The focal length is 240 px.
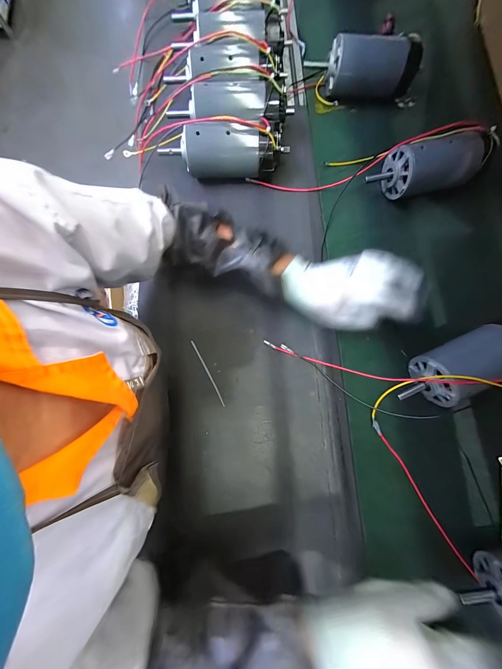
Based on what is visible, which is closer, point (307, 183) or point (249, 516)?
point (249, 516)

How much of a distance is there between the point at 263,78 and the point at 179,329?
454mm

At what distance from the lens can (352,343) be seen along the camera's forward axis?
0.413m

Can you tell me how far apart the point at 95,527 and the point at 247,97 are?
0.627m

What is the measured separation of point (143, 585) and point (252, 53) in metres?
0.786

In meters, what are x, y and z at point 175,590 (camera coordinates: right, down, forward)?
(-0.081, 0.277, 0.262)

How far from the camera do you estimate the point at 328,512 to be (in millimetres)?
362

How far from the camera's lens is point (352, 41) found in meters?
0.441

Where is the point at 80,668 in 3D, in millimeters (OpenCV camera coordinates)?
(-117, 229, 166)

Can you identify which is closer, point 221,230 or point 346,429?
point 221,230

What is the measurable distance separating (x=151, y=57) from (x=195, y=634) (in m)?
0.957

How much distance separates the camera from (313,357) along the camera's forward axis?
0.404 m

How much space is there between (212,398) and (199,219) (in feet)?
0.895

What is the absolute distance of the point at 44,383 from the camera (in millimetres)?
160

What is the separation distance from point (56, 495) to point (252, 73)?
62.6 cm

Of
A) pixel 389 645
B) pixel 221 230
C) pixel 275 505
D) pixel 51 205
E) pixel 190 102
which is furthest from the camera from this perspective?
pixel 190 102

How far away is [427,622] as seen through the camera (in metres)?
0.217

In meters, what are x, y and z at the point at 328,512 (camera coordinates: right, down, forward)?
(0.116, 0.266, 0.362)

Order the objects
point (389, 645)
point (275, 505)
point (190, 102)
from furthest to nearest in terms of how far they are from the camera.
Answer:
point (190, 102) → point (275, 505) → point (389, 645)

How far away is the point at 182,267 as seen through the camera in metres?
0.423

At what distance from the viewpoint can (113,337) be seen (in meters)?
0.224

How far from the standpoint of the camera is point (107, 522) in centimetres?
19.7

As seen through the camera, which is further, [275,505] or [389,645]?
[275,505]
